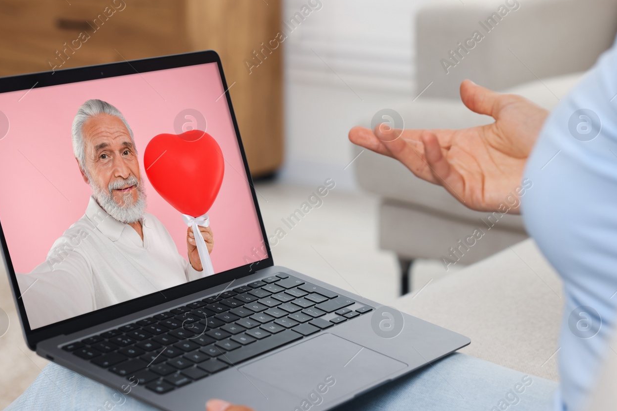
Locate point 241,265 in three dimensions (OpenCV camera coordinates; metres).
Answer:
(-0.07, 0.06, 0.78)

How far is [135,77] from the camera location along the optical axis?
74 cm

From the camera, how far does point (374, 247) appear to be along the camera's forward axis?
7.14 ft

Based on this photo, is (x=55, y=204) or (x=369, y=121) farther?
(x=369, y=121)

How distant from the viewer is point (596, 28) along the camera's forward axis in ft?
5.92

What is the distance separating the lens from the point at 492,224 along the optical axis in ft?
4.89

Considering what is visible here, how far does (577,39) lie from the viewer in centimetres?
179

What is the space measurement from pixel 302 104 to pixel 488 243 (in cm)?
127

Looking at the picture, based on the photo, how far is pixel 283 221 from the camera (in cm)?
230

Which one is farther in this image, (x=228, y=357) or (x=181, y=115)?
(x=181, y=115)

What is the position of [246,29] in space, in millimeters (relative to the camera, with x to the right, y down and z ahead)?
(-207, -586, 2474)

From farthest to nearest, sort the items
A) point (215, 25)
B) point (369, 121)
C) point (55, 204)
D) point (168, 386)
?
point (215, 25), point (369, 121), point (55, 204), point (168, 386)

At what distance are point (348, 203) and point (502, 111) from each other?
1.78 meters

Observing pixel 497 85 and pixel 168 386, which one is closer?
pixel 168 386

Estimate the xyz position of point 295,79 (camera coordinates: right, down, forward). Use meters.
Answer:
(-0.05, -0.45, 2.64)

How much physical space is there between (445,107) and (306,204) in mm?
1045

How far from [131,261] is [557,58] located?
1374 millimetres

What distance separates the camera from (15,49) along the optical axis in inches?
104

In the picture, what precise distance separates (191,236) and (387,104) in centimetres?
163

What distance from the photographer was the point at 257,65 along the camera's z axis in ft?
8.33

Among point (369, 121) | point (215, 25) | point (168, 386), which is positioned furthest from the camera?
point (215, 25)

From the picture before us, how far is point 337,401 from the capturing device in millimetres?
562

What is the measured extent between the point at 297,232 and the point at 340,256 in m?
0.23
